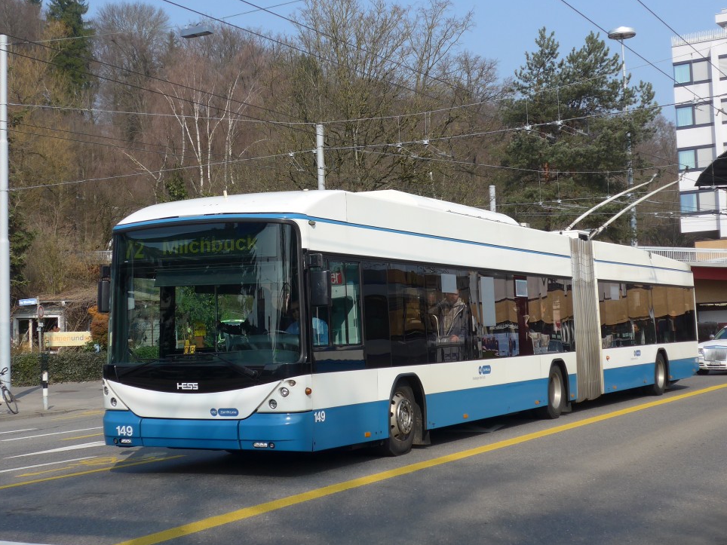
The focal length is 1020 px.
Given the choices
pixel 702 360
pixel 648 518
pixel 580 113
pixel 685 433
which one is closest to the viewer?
pixel 648 518

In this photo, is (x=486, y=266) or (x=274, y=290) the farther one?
(x=486, y=266)

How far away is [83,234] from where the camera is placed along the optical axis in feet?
176

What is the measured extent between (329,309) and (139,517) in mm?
3259

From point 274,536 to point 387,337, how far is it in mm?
4594

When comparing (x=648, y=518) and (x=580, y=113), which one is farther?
(x=580, y=113)

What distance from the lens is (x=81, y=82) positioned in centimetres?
6450

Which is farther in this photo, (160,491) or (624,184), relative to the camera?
(624,184)

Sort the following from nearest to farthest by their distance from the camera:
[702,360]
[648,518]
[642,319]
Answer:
[648,518]
[642,319]
[702,360]

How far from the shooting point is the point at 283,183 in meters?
36.5

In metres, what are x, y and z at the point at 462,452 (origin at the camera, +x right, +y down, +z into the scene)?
(1.22, 2.21, 12.60)

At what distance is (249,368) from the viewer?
10282mm

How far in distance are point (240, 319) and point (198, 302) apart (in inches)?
20.9

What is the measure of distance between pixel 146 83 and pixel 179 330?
161 ft

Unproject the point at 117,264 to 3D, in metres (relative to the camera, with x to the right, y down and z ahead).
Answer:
(-2.71, -0.08, 11.22)

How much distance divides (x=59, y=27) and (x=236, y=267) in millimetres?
55148

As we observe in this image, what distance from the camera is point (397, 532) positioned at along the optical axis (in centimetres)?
777

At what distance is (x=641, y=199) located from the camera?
98.5 feet

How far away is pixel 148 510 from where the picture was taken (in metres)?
8.86

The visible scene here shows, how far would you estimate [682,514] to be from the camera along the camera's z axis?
8.67 m

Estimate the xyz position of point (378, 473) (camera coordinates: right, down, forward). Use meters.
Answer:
(0.16, 2.12, 10.80)

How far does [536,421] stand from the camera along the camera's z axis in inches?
652

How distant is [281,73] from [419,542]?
114 feet
